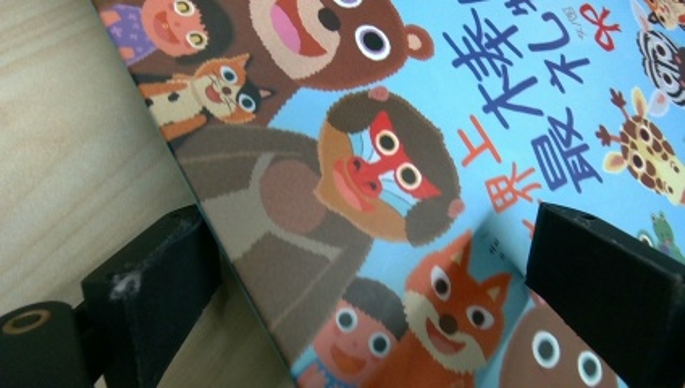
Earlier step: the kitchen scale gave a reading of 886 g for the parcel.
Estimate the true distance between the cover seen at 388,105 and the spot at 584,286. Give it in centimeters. approx. 6.1cm
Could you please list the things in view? Illustrated book, wood-grain surface, black gripper fingers
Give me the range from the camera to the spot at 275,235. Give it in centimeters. approx. 7.5cm
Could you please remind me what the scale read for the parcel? 886 g
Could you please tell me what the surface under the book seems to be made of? It seems to be made of light-coloured wood or a wood-look material.
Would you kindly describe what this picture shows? A colourful children's book with cartoon animals and Chinese characters on its cover lies on a pale wood-grain surface, with black gripper fingers at the edges of the view.
